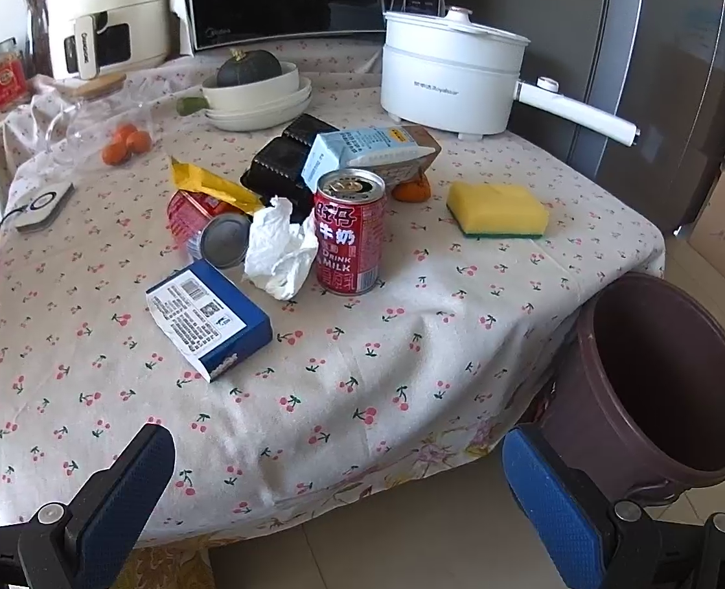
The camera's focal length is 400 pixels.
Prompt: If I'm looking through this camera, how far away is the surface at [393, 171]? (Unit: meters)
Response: around 0.333 meters

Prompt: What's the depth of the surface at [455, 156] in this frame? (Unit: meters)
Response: around 0.506 meters

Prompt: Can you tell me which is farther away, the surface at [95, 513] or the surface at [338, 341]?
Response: the surface at [338, 341]

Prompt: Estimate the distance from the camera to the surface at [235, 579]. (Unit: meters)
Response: around 0.367 meters

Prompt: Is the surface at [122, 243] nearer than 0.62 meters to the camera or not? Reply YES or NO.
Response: YES

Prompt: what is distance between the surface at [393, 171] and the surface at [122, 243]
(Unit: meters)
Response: around 0.270 meters

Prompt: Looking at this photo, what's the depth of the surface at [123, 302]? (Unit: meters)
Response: around 0.287 meters

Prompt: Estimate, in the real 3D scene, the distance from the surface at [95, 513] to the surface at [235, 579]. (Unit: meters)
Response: around 0.437 meters

